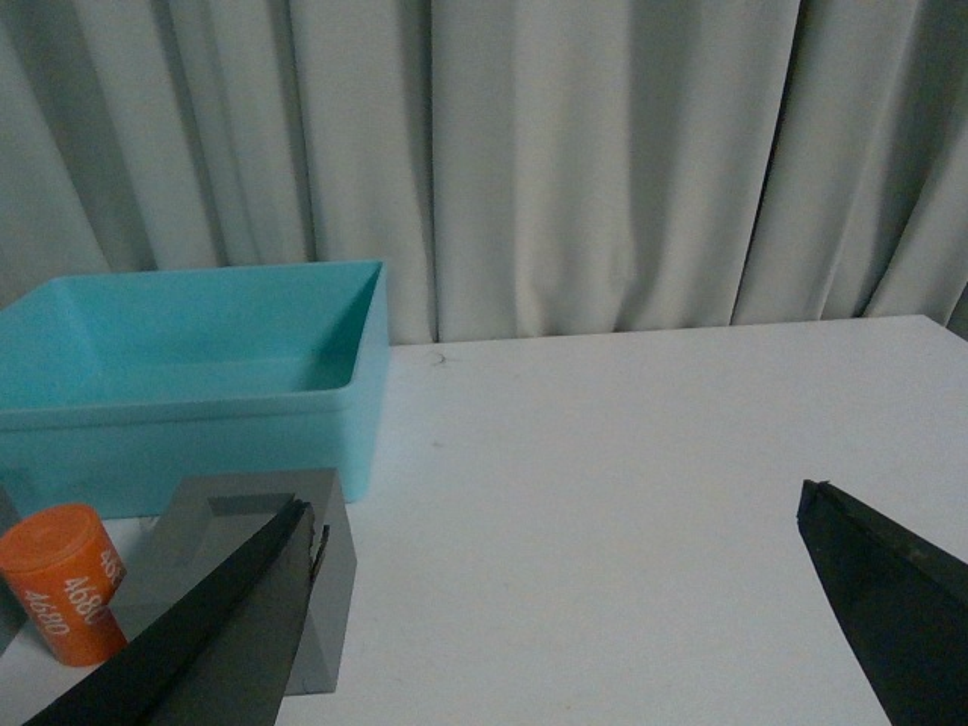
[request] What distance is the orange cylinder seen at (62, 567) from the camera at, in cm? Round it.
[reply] 30
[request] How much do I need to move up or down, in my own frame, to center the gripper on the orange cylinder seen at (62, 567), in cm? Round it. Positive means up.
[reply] -17
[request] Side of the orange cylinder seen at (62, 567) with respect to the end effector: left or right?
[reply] left
